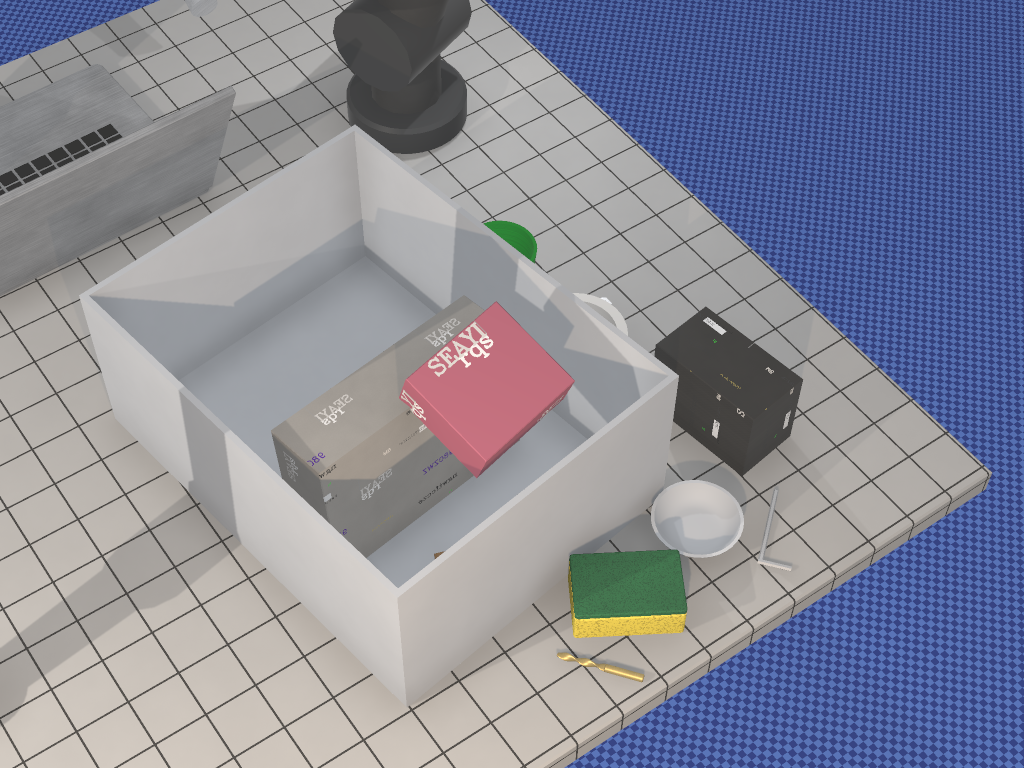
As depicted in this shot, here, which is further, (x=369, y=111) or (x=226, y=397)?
(x=369, y=111)

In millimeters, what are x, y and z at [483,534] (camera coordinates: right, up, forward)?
(-21, -113, 1265)

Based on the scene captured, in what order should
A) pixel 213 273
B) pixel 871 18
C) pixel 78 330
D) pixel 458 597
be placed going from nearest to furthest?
1. pixel 458 597
2. pixel 213 273
3. pixel 78 330
4. pixel 871 18

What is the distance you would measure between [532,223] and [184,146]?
0.35 meters

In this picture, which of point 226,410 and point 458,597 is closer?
point 458,597

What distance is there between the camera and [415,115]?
173.4cm

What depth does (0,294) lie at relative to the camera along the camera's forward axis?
162.0 cm

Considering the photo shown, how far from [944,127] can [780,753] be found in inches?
46.99

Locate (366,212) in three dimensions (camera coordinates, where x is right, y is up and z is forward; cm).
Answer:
(-13.8, 16.3, 160.0)

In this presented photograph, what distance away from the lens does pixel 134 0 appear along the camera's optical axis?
117.69 inches

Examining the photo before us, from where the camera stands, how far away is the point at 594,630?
4.551 feet

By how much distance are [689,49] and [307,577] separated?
1786 millimetres

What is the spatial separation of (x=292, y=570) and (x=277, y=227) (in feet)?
1.08

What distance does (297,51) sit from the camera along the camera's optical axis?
6.059 ft

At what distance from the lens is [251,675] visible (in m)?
1.37

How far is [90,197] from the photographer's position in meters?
1.53

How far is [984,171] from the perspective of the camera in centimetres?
274.0

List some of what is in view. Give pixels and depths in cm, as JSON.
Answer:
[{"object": "sponge", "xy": [627, 593], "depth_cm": 138.1}]
